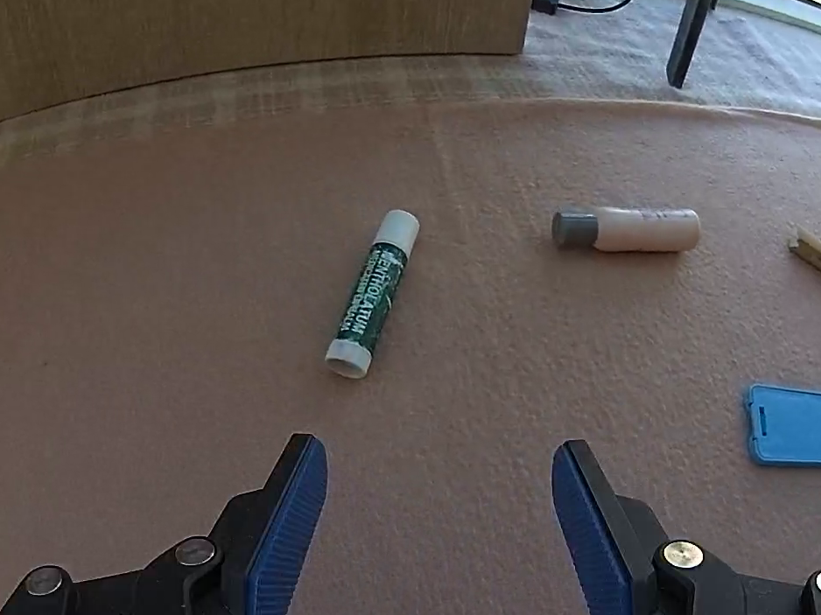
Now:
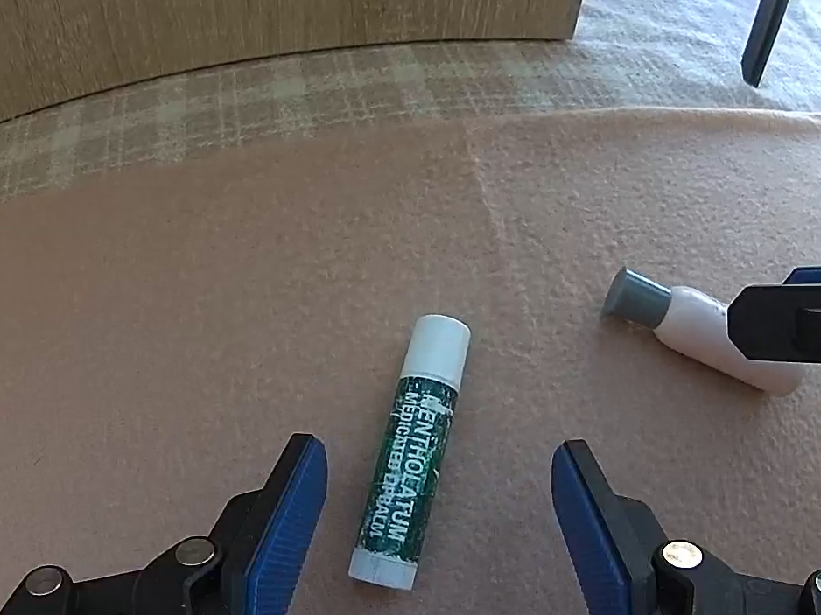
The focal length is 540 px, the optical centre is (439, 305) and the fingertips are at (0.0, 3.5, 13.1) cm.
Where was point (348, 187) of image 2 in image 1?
[347, 143]
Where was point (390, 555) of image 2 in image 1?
[351, 340]
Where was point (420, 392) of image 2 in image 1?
[382, 250]
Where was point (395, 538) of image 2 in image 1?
[356, 331]
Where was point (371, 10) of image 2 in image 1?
[371, 31]
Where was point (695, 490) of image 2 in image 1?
[585, 347]
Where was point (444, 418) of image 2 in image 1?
[397, 267]
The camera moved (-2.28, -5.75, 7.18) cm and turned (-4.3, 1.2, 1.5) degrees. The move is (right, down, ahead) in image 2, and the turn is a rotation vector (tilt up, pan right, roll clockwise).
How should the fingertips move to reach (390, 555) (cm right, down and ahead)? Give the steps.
Match in image 1: (351, 340)
Lens distortion: too large to triangulate
Estimated depth ≈ 11.4 cm
Right of the camera ≈ -1.1 cm
Down from the camera ≈ 5.7 cm
Offset = (right, down, depth) − fingertips = (-1.1, 5.7, 11.4) − (0.0, 3.5, 13.1) = (-1.1, 2.2, -1.7) cm
Would the fingertips close on that exact spot? maybe
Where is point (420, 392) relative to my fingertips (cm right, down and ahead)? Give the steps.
Match in image 1: (382, 250)
Lens distortion: small
With the camera's turn undone = (382, 250) rotated by (4.3, -1.2, -1.5) degrees = (368, 210)
Parallax in y = 210 − 392 = -182 px
Pixels from centre = 210 − 305 = -95 px
Depth = (focal length × move down − pixels from centre × move ahead) / parallax = (540 × (-5.75) − (-95) × 7.18) / (-182) = (-3105 − (-682.1)) / (-182) = -2422.9 / (-182) = 13.3 cm
Right of the camera = (x − centre x) × depth / focal length = (420 − 439) × 13.3 / 540 = -0.5 cm
Down from the camera = (y − centre y) × depth / focal length = (392 − 305) × 13.3 / 540 = 2.1 cm
Offset = (right, down, depth) − fingertips = (-0.5, 2.1, 13.3) − (0.0, 3.5, 13.1) = (-0.5, -1.4, 0.2) cm
Would the fingertips close on that exact spot? maybe
